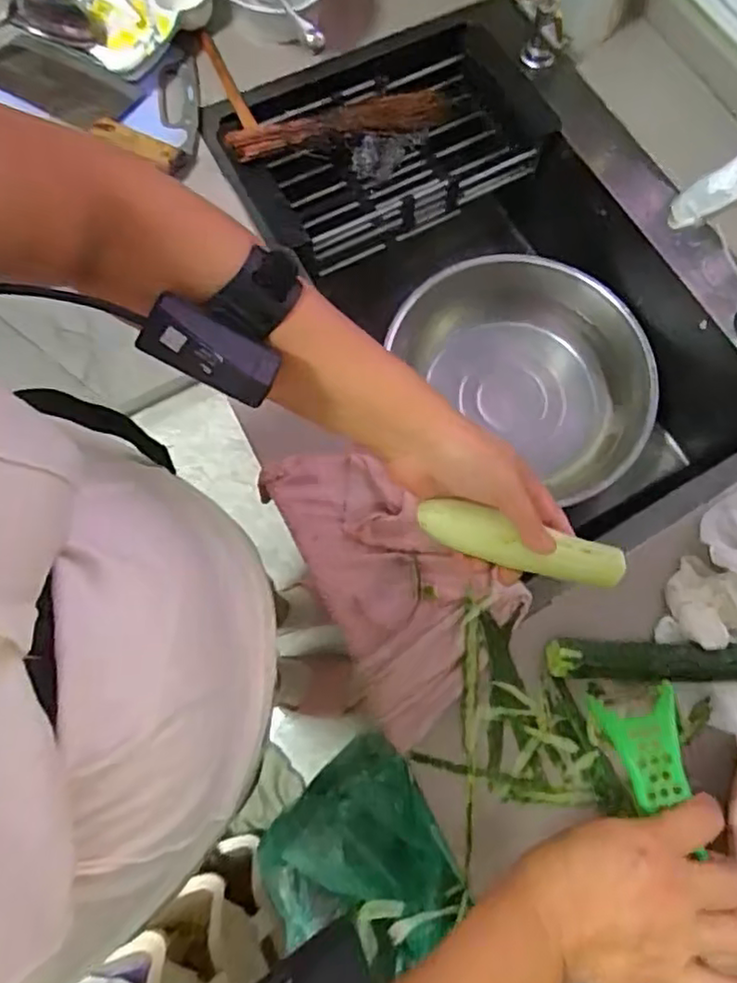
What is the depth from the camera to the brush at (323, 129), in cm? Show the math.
Edge pixels: (225, 144), (451, 105)
Physical size across the line of sight ≈ 27.7 cm
Size in the image = √((451 − 225)² + (144 − 105)²) = 229 px
Focal length ≈ 640 px
Distance from the camera = focal length × physical size / size in the image = 640 × 27.7 / 229 = 77.4 cm
